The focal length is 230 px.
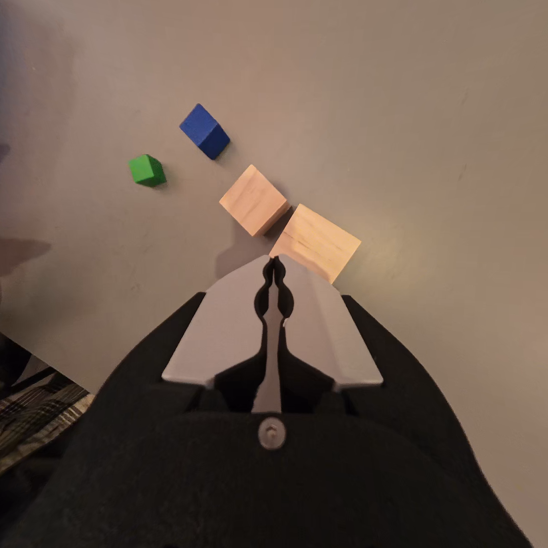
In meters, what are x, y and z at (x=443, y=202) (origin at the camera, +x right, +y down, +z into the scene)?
(0.139, -0.059, 0.189)

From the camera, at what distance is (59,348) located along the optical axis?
0.948 ft

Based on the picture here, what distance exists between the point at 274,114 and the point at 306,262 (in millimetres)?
136

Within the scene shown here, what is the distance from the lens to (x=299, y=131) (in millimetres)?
199

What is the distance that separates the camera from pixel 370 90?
0.603 feet

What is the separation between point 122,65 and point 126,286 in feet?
0.701

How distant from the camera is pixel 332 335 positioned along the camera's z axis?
7.7cm

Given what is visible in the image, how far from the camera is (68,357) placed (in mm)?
289

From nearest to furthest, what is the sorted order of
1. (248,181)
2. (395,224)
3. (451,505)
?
1. (451,505)
2. (248,181)
3. (395,224)

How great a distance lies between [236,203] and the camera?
18.0 cm

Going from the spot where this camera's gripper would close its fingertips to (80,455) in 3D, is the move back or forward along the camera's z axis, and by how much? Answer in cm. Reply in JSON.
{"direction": "back", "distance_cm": 9.5}

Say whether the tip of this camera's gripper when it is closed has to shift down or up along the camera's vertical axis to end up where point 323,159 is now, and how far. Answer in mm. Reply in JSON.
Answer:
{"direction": "up", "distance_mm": 90}

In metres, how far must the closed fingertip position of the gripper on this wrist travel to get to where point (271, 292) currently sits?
0.089

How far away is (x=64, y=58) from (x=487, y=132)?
382mm

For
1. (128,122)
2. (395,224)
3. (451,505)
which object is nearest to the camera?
(451,505)

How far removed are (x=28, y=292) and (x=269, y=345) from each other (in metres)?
0.303

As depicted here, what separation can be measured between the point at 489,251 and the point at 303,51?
223 millimetres

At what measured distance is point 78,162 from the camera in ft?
0.786

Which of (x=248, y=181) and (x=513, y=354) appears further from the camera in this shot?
(x=513, y=354)

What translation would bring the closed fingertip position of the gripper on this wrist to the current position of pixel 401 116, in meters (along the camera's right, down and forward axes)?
(0.101, -0.117, 0.040)

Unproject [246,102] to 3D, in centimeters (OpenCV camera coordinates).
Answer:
(-2.4, -15.1, 20.1)

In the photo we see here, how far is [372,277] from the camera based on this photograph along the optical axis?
20.9 centimetres

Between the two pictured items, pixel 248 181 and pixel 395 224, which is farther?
pixel 395 224

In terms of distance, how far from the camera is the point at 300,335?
77 millimetres

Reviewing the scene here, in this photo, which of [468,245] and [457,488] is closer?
[457,488]

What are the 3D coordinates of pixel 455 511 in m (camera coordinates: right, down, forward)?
(0.031, 0.041, 0.040)

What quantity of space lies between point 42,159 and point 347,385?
1.179 ft
